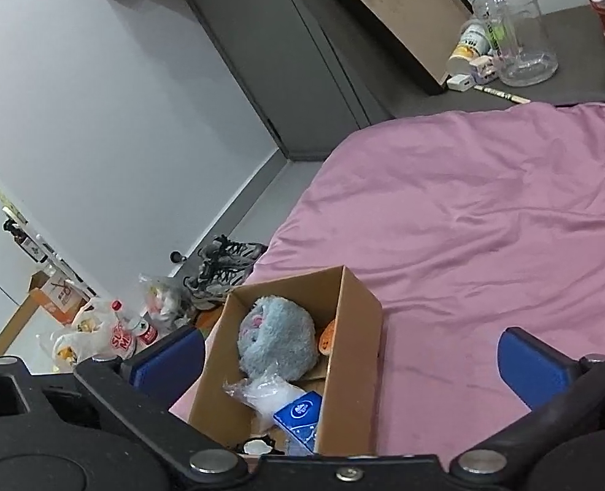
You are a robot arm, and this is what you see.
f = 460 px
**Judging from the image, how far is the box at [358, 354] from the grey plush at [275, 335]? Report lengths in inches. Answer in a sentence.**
distance from the box at [358, 354] to the grey plush at [275, 335] is roughly 3.4 inches

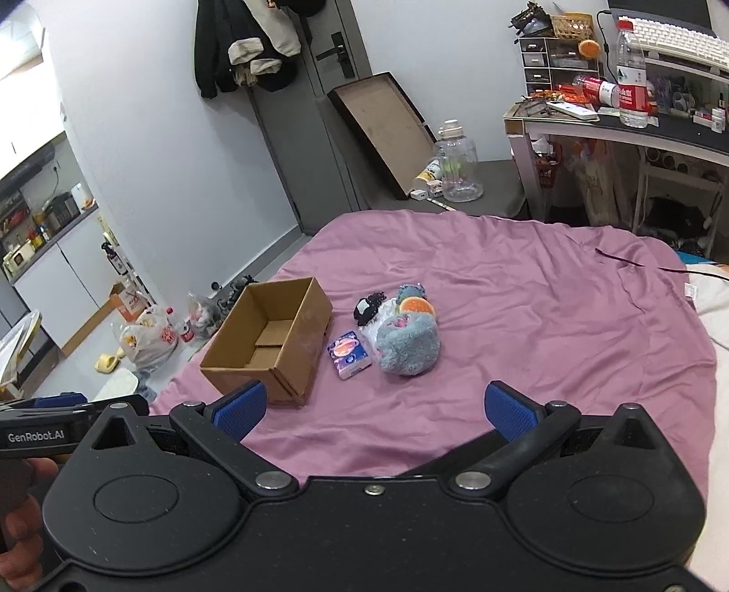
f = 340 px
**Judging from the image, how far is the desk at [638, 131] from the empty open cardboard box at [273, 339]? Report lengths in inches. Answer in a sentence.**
distance from the desk at [638, 131] to the empty open cardboard box at [273, 339] is roughly 30.6 inches

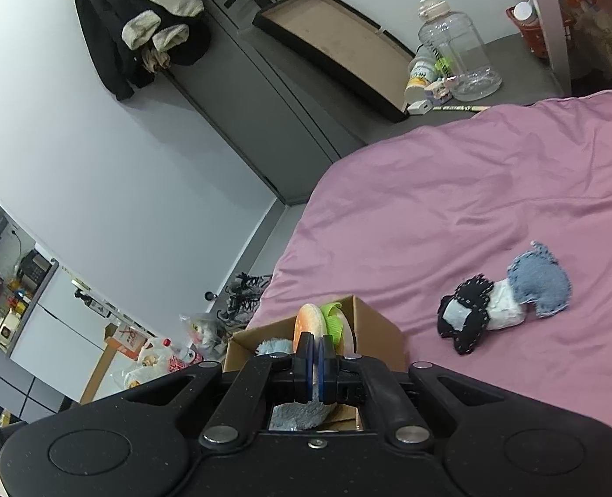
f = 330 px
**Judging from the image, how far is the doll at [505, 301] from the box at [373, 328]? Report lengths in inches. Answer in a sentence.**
distance from the doll at [505, 301] to the box at [373, 328] is roughly 4.4 inches

